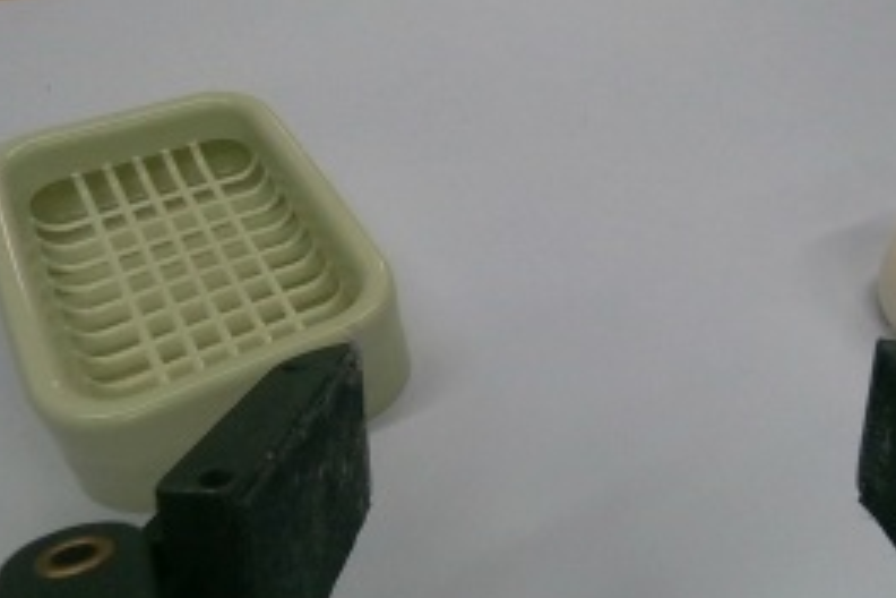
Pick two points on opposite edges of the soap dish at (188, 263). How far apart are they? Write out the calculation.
Real size: about 8.3 cm
Edges: (14, 352), (346, 214)
Size in the image = sqrt((346 - 14)^2 + (352 - 214)^2) = 360 px
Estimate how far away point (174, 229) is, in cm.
21.5
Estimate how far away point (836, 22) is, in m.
0.376
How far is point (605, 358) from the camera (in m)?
0.214
